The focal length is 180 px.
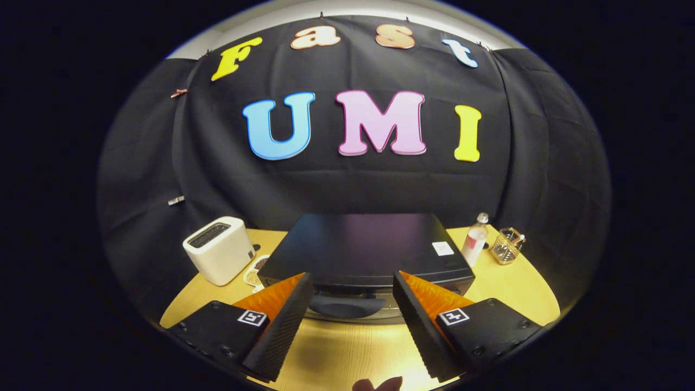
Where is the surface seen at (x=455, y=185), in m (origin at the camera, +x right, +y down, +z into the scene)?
(0.464, -0.089, 0.707)

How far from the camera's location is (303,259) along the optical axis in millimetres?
270

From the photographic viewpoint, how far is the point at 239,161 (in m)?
0.641

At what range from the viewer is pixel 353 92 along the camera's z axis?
0.551 m

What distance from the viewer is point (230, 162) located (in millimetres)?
636

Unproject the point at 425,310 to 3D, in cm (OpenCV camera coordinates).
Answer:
(4.1, 7.0, 7.7)

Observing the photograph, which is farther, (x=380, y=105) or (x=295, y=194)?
(x=295, y=194)

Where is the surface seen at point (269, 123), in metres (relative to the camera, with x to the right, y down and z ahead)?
(-0.333, -0.365, 0.589)

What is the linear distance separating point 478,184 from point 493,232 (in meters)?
0.289

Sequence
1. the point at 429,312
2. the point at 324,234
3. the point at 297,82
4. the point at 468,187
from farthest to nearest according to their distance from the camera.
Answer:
the point at 468,187
the point at 297,82
the point at 324,234
the point at 429,312

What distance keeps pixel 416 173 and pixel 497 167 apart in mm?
492

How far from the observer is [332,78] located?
20.80 inches

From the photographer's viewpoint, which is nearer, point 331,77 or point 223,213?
point 331,77

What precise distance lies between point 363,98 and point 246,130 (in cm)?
50.0

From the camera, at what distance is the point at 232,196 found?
0.702m

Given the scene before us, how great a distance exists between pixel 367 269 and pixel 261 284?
31.4 cm

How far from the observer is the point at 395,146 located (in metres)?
0.641

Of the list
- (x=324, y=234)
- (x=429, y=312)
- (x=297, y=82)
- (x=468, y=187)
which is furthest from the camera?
(x=468, y=187)

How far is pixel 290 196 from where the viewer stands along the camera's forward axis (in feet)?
2.344

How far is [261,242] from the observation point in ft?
2.058

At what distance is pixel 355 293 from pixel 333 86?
738 mm

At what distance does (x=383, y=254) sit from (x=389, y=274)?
51 mm
